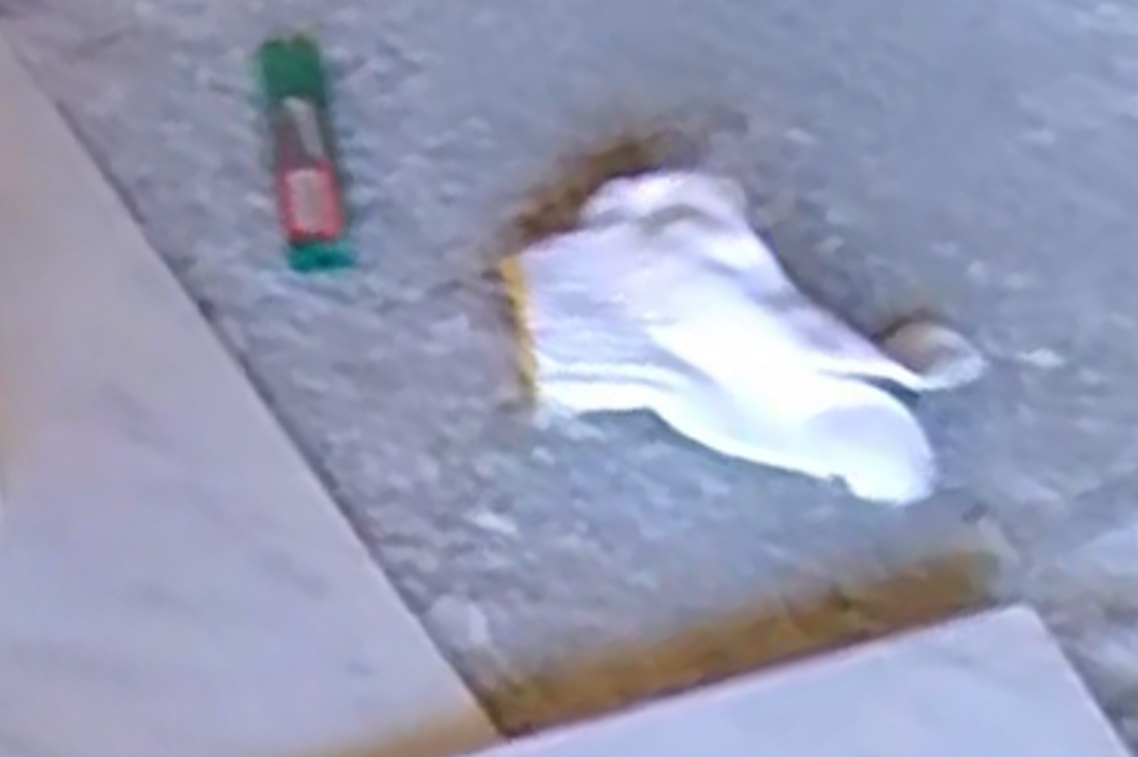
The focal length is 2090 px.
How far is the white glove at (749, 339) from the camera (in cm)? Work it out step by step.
Endpoints: (511, 255), (974, 379)
True size ≈ 15.5 cm
Size in pixels = √((974 - 511)² + (379 - 255)²) = 479 px
Distance from the camera = focal length · true size / size in pixels = 2090 · 15.5 / 479 = 67.6 cm
